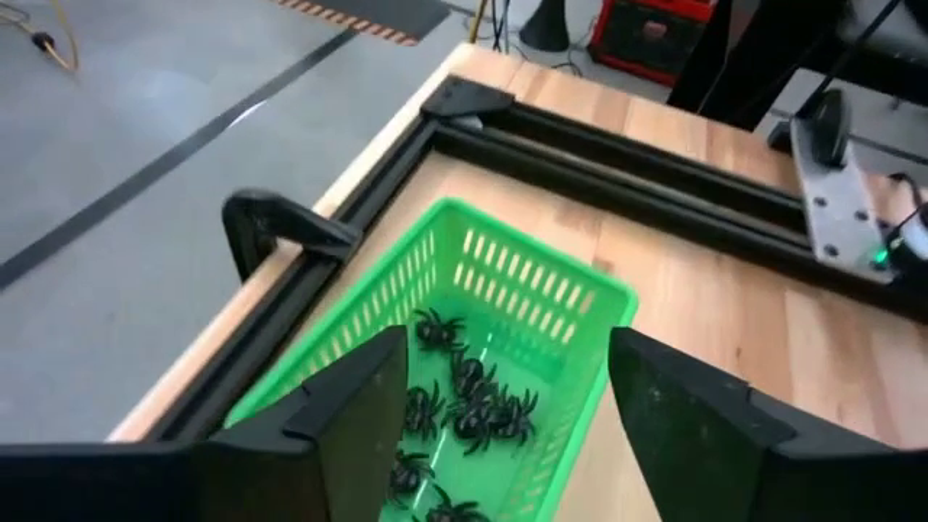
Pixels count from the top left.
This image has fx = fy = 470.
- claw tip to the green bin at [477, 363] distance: 14cm.
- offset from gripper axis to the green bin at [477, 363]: 1cm left, then 8cm down.
